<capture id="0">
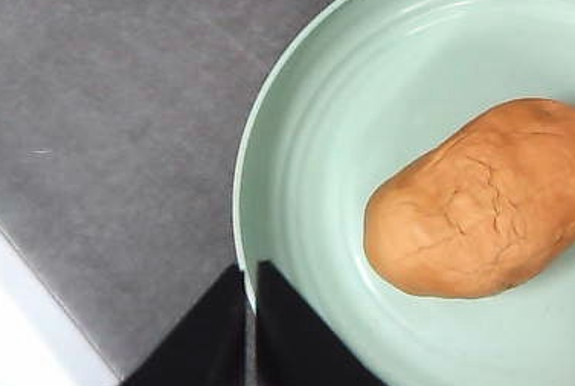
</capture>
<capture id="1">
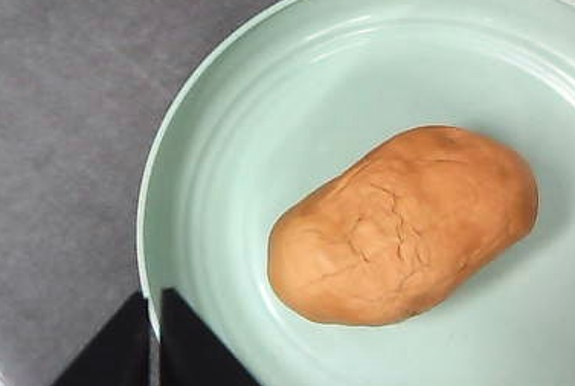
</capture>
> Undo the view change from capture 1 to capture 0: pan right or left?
right
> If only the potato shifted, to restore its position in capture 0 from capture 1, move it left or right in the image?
right
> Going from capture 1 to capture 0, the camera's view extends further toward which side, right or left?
left
